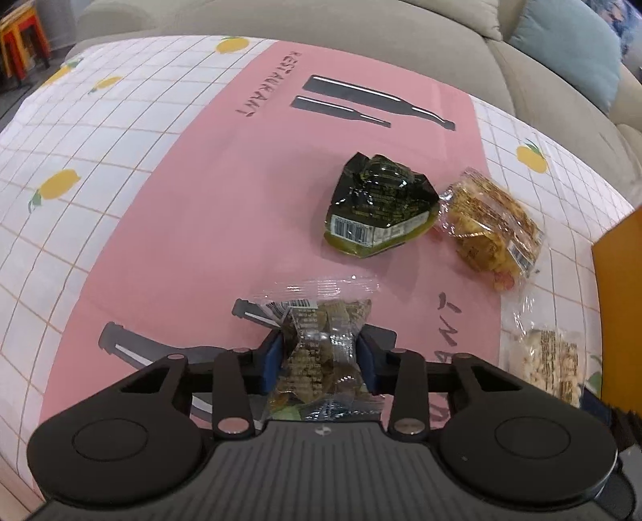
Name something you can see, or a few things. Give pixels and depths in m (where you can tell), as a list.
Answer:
- dark green packet [377,209]: 0.190 m
- tablecloth [169,225]: 0.189 m
- crinkly clear snack pack [321,353]

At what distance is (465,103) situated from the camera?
32.7 centimetres

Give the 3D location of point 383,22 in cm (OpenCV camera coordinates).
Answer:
(11.8, -47.6, 42.2)

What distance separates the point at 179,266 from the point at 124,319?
51 mm

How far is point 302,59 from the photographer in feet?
1.03

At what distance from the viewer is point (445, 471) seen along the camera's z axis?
0.04 metres

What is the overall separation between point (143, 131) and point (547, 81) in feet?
2.86

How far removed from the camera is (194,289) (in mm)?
172

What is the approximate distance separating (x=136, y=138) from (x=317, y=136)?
172mm

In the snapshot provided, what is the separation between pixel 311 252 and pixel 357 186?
5.4 cm

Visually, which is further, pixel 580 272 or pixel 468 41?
pixel 468 41

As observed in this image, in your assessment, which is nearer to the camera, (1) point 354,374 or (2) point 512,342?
(1) point 354,374

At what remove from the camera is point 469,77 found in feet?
1.27

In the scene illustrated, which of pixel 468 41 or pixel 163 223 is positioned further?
pixel 468 41

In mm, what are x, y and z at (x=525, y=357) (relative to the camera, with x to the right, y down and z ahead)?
(148, 65, 174)

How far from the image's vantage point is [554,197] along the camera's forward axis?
0.898ft

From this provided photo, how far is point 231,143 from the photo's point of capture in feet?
0.75

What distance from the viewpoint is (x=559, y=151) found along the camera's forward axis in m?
0.34
